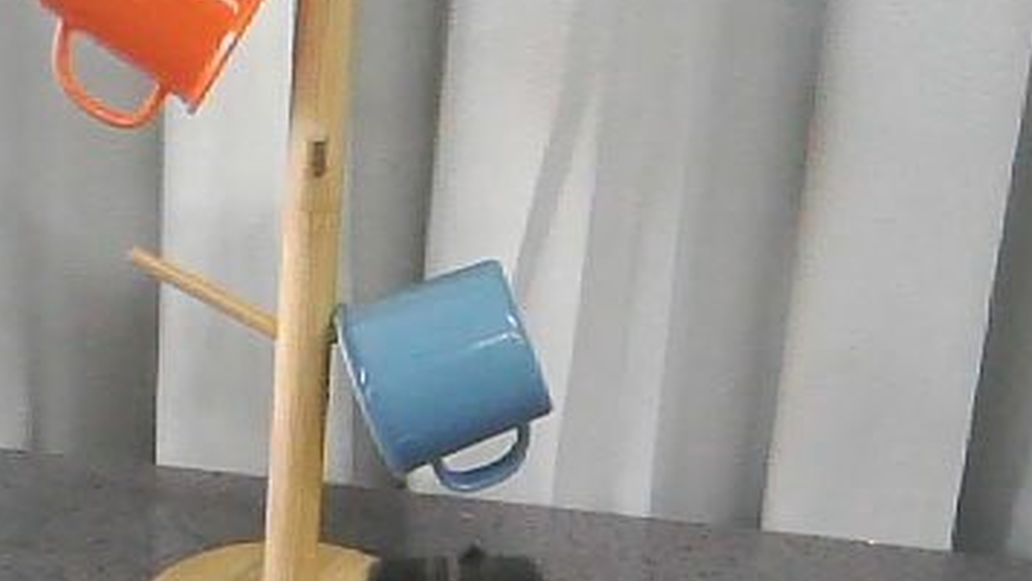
Input: In this picture, how far from the camera is the cup located at column 440, row 362, in m? Roughly is fine. Answer in JSON.
Output: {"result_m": 0.53}
Input: Could you tell me the width of the cup located at column 440, row 362, in m? Roughly is fine. Answer in JSON.
Output: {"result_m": 0.07}
